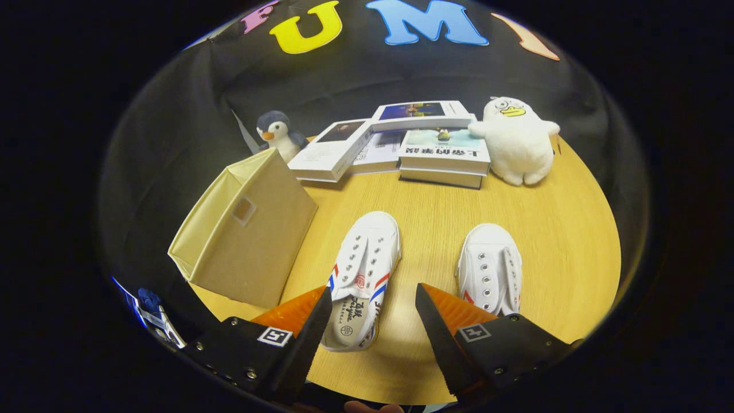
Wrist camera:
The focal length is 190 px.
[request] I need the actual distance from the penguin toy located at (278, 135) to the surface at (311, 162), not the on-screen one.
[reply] 16.5cm.
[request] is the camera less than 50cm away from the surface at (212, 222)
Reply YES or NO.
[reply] YES.
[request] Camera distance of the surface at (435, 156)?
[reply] 29.4cm.
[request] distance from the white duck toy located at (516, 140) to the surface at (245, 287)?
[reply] 50.1cm.
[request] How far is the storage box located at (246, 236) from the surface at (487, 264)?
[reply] 31.1cm.
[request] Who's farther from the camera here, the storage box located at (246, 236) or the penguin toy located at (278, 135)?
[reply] The penguin toy.
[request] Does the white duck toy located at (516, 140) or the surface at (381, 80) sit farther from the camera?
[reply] The surface at (381, 80).
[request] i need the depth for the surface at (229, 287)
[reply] 17.7cm.
